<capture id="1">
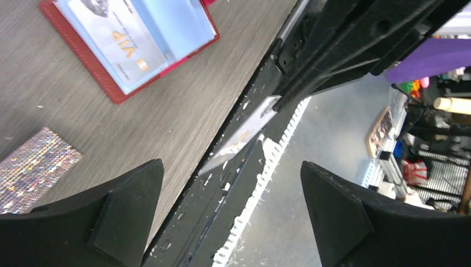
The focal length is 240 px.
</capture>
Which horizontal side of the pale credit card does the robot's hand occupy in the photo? Right.
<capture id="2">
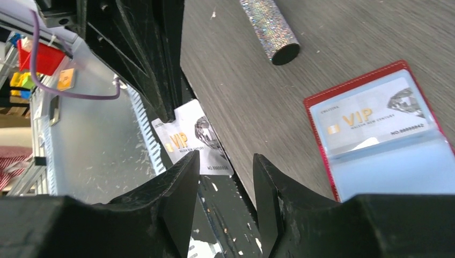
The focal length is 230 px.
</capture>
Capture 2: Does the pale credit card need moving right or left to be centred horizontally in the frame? Left.
